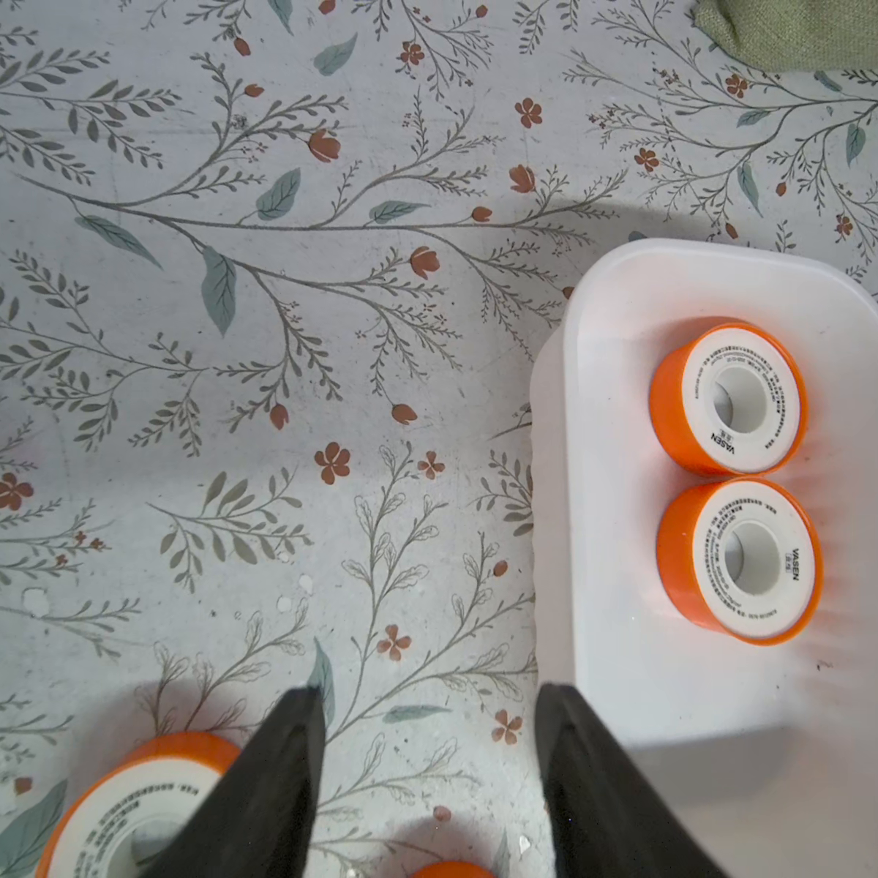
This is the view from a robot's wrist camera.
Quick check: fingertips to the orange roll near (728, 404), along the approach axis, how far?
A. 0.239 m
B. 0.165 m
B. 0.165 m
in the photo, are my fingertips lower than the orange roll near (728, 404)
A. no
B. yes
B. yes
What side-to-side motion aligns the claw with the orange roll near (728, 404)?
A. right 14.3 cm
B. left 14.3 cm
A. right 14.3 cm
